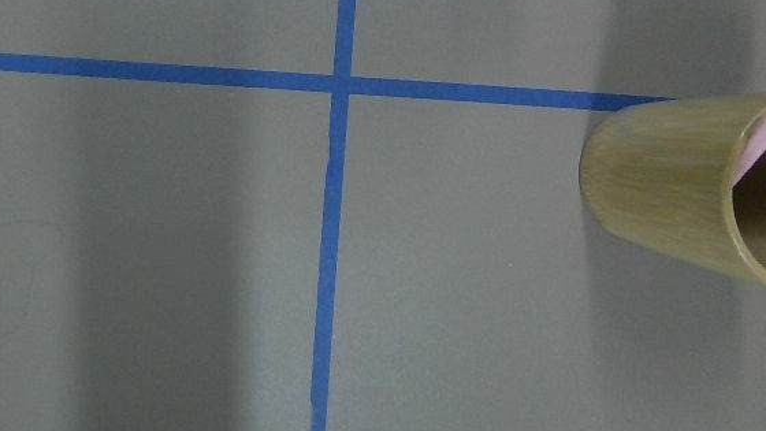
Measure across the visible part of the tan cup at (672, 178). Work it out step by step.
Real span: about 7.4 cm
Opposite edges: (672, 101), (672, 255)
Apparent span = 255 - 101 = 154 px
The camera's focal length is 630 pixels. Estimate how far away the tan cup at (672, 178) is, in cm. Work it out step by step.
Distance = focal length * real span / apparent span = 630 * 7.4 / 154 = 30.3 cm
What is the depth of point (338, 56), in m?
0.362
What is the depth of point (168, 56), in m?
0.362
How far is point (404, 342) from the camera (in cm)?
36.5
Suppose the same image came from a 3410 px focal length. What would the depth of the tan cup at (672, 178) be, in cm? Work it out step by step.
Distance = focal length * real span / apparent span = 3410 * 7.4 / 154 = 163.9 cm
